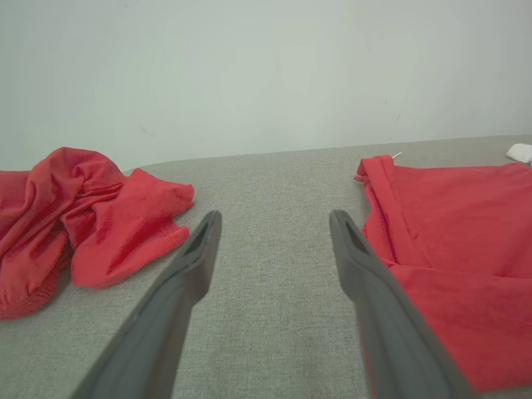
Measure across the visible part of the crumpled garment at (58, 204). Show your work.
Actual size ~ 11.9 cm
Endpoints: (43, 160), (87, 286)
Size in the image = sqrt((87 - 43)**2 + (286 - 160)**2) = 133 px
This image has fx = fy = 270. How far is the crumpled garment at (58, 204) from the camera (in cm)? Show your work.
Distance from the camera = focal length * actual size / size in the image = 270 * 11.9 / 133 = 24.2 cm
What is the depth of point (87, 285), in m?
0.23
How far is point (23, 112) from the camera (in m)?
0.59
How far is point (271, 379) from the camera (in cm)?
17.2
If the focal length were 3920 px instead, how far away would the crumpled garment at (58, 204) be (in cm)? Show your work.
Distance from the camera = focal length * actual size / size in the image = 3920 * 11.9 / 133 = 350.7 cm
